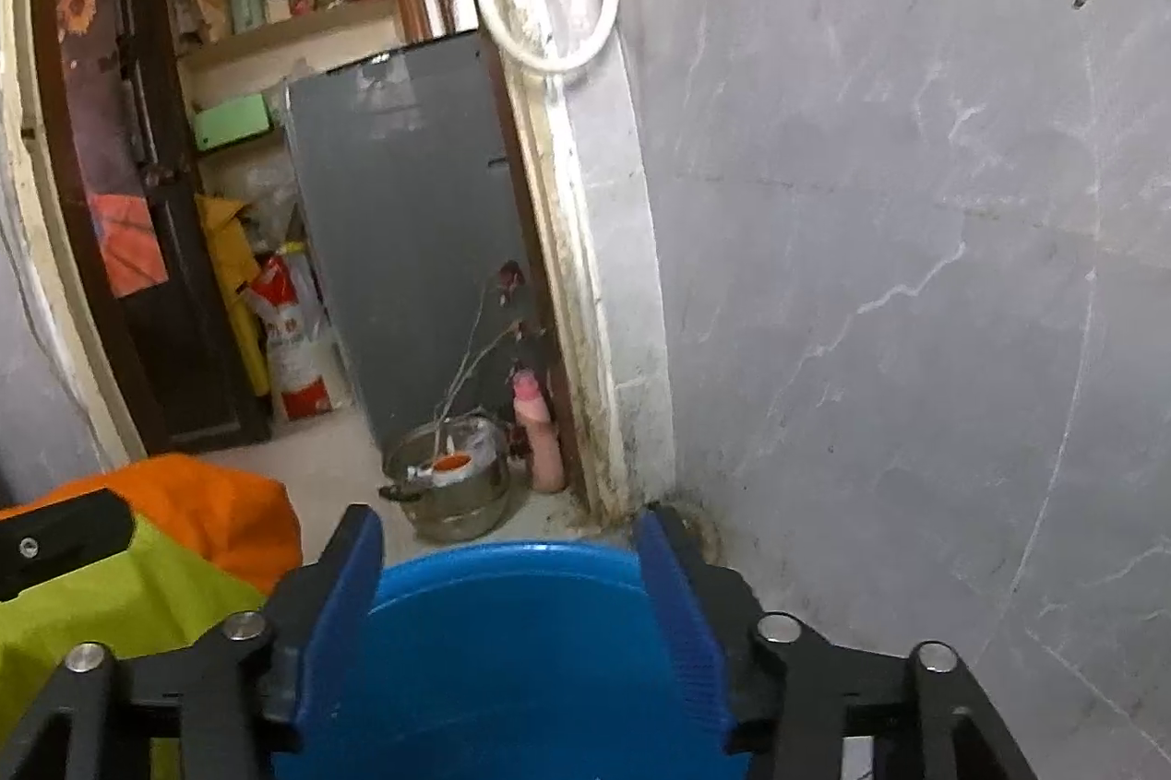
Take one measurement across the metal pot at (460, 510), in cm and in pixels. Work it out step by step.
Actual span ≈ 21.2 cm
Edge pixels: (389, 485), (509, 475)
Apparent span = √((509 − 389)² + (485 − 475)²) = 120 px
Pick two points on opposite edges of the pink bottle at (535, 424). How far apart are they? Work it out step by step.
Actual span ≈ 23.6 cm
Edge pixels: (523, 370), (552, 494)
Apparent span = √((552 − 523)² + (494 − 370)²) = 127 px
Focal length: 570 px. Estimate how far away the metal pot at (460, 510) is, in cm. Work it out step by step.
Distance from the camera = focal length × actual span ÷ apparent span = 570 × 21.2 ÷ 120 = 100.7 cm
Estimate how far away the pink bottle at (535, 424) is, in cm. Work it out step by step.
Distance from the camera = focal length × actual span ÷ apparent span = 570 × 23.6 ÷ 127 = 105.9 cm
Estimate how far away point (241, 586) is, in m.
0.27
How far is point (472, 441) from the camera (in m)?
1.03
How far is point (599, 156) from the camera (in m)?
0.71
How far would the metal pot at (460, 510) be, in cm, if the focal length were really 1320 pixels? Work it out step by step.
Distance from the camera = focal length × actual span ÷ apparent span = 1320 × 21.2 ÷ 120 = 233.2 cm
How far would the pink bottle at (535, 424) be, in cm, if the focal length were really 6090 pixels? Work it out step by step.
Distance from the camera = focal length × actual span ÷ apparent span = 6090 × 23.6 ÷ 127 = 1131.7 cm
